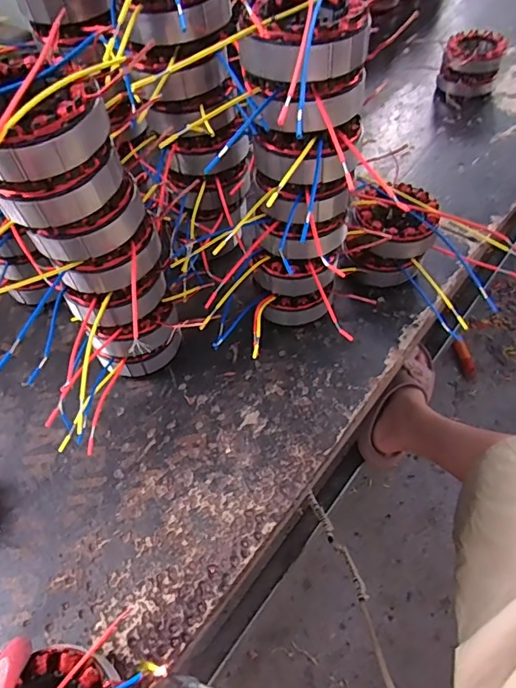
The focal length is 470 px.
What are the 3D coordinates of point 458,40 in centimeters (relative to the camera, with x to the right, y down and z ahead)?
(30.2, -45.6, 74.2)

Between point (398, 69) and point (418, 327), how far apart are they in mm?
583

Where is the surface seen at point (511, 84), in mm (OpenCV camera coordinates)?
(397, -405, 771)

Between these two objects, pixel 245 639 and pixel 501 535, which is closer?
pixel 501 535

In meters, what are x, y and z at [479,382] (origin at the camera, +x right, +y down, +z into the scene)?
(0.493, 0.088, 1.056)

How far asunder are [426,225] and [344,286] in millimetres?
101

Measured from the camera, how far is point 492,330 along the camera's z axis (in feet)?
3.70

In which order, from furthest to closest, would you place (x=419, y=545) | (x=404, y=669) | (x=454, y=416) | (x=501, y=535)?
(x=454, y=416), (x=419, y=545), (x=404, y=669), (x=501, y=535)

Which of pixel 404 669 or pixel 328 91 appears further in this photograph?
pixel 404 669

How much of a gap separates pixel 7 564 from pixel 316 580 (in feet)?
2.05

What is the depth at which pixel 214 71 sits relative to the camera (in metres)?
0.41

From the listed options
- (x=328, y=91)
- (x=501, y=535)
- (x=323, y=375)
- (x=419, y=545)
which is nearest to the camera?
(x=328, y=91)

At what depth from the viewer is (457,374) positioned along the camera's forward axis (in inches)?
41.92

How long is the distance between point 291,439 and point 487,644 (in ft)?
0.89

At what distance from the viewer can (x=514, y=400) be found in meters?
1.02

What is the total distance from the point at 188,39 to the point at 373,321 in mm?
304

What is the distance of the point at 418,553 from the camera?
870 mm

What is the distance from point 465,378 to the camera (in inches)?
41.77

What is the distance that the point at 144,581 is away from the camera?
1.177 ft

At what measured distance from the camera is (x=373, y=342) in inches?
19.14

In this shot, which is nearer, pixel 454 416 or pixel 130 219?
pixel 130 219

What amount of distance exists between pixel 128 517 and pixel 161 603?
0.07 m

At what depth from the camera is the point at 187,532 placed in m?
0.38
